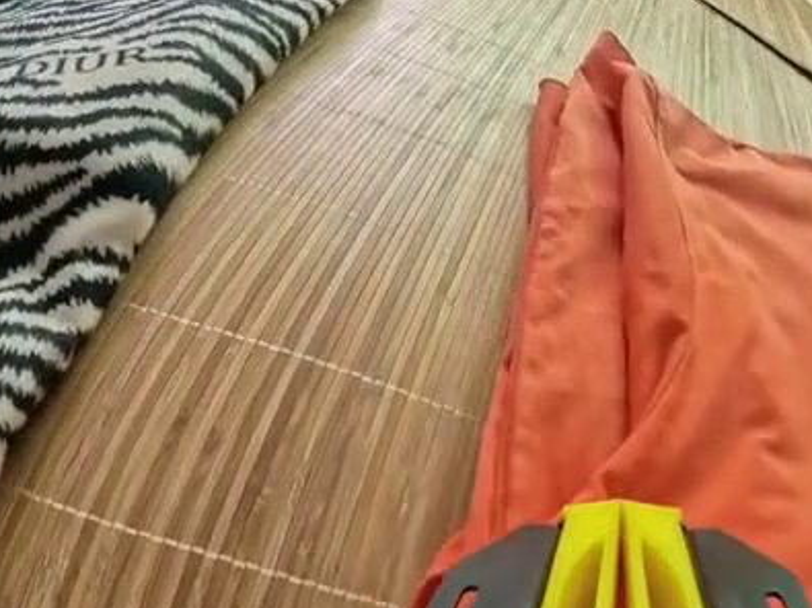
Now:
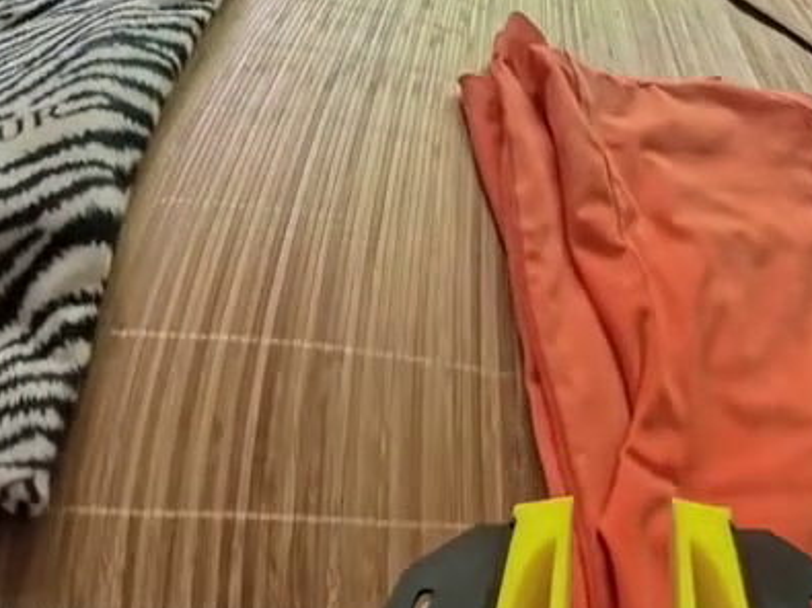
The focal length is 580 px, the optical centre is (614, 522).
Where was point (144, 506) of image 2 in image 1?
[105, 512]
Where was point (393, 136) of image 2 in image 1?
[496, 171]
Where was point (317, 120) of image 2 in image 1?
[417, 136]
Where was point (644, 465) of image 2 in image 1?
hidden
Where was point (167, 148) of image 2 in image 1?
[252, 128]
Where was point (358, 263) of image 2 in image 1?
[425, 294]
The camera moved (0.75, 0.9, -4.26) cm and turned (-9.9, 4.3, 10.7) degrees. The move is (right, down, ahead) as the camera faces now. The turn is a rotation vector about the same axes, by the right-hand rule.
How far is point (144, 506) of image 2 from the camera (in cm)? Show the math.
Same point in image 1: (105, 512)
Lens distortion: too large to triangulate
Depth ~ 15.3 cm
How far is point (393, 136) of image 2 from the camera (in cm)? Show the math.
Same point in image 1: (496, 171)
Lens distortion: too large to triangulate
Depth ~ 24.7 cm
